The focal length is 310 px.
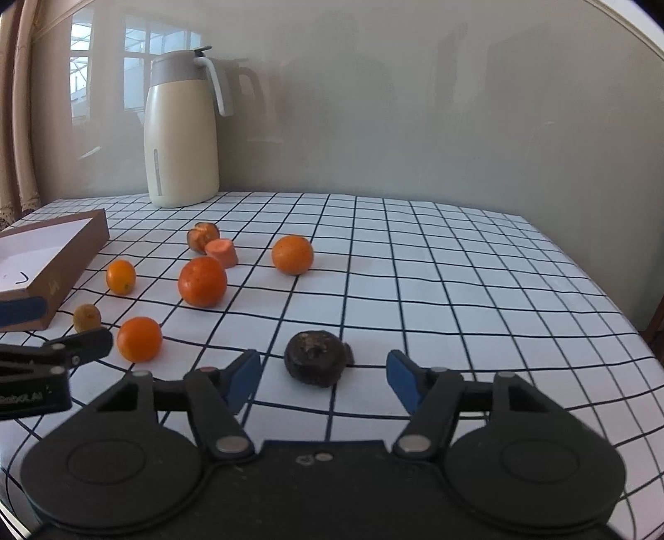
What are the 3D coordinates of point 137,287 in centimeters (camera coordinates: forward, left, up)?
(26.9, 18.7, -0.4)

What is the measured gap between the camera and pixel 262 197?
20.03 inches

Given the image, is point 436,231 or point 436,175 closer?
point 436,231

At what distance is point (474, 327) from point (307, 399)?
0.149 metres

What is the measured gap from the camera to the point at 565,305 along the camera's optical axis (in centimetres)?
25.9

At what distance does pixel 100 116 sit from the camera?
498 mm

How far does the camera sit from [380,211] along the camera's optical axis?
465mm

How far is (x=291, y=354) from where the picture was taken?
0.184m

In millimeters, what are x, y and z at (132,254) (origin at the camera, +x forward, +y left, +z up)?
(329, 239, 36)

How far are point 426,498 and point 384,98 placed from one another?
548 millimetres

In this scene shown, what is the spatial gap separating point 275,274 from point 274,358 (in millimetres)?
112

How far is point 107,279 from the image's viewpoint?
0.245 metres

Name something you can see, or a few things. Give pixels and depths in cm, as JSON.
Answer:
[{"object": "dark wrinkled fruit", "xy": [317, 364], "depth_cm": 17.6}]

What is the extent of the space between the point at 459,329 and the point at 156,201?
1.634 ft

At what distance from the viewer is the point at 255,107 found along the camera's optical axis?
48.4 centimetres

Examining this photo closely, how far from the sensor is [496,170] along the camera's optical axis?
48.5cm

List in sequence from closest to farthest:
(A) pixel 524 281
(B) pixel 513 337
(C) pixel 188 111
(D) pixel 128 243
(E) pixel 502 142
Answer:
(B) pixel 513 337
(A) pixel 524 281
(D) pixel 128 243
(C) pixel 188 111
(E) pixel 502 142

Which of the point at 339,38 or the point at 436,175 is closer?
the point at 339,38
